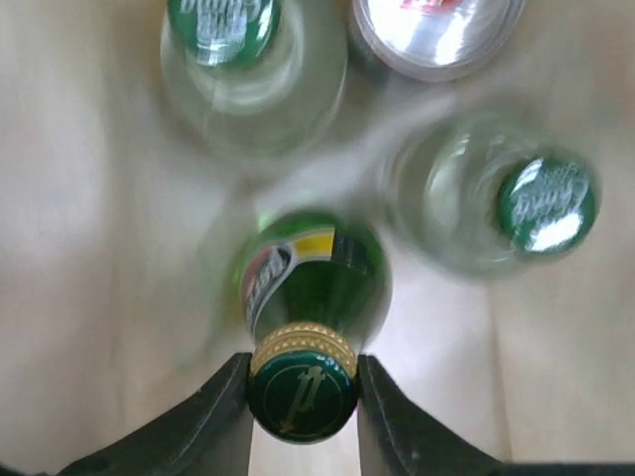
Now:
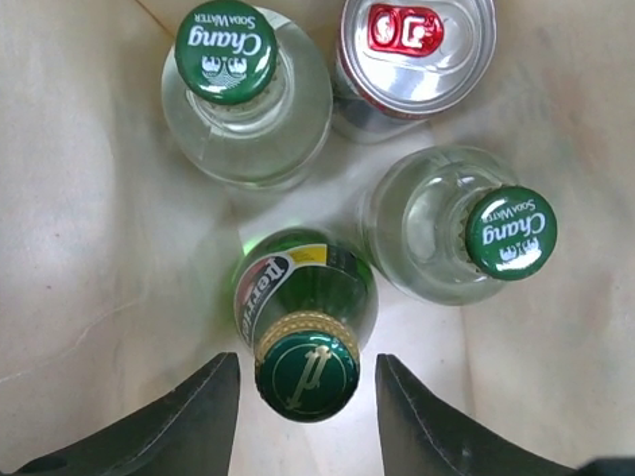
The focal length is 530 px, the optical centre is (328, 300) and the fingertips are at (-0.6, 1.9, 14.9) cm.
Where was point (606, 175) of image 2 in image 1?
out of view
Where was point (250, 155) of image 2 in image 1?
[256, 122]
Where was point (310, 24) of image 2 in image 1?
out of view
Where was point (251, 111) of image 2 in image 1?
[254, 72]
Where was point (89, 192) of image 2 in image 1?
[77, 174]
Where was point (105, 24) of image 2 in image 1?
out of view
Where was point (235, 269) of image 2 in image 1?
[247, 249]
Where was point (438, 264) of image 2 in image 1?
[465, 236]
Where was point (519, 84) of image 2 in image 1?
[557, 31]
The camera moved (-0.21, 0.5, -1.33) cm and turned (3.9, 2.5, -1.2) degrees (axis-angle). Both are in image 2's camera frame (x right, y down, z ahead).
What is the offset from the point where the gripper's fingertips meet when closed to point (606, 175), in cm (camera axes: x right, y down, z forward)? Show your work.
Match in image 1: out of view, so can't triangulate
Estimated depth ≈ 17.3 cm
Right of the camera = (x − centre x) × depth ÷ focal length = (606 − 328) × 17.3 ÷ 530 = 9.1 cm
Down from the camera = (y − centre y) × depth ÷ focal length = (175 − 300) × 17.3 ÷ 530 = -4.1 cm
Offset = (right, down, depth) − fingertips = (9.1, -4.1, 17.3) − (-0.6, 1.9, 14.9) = (9.7, -6.0, 2.4) cm
Is that point where the fingertips would close? no
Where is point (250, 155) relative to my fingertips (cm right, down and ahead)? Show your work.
Match in image 1: (256, 122)
Lens distortion: small
Corrected for the turn = (256, 122) rotated by (-3.9, -2.5, 1.2) degrees = (237, 159)
Shift in x = 237 − 250 = -13 px
Pixels from centre = 237 − 328 = -91 px
Depth = (focal length × move right − pixels from centre × move ahead) ÷ shift = (530 × (-0.21) − (-91) × (-1.33)) ÷ (-13) = (-111.3 − 121.03) ÷ (-13) = -232.33 ÷ (-13) = 17.9 cm
Right of the camera = (x − centre x) × depth ÷ focal length = (250 − 328) × 17.9 ÷ 530 = -2.6 cm
Down from the camera = (y − centre y) × depth ÷ focal length = (155 − 300) × 17.9 ÷ 530 = -4.9 cm
Offset = (right, down, depth) − fingertips = (-2.6, -4.9, 17.9) − (-0.6, 1.9, 14.9) = (-2.0, -6.8, 3.0) cm
Is that point where the fingertips would close? no
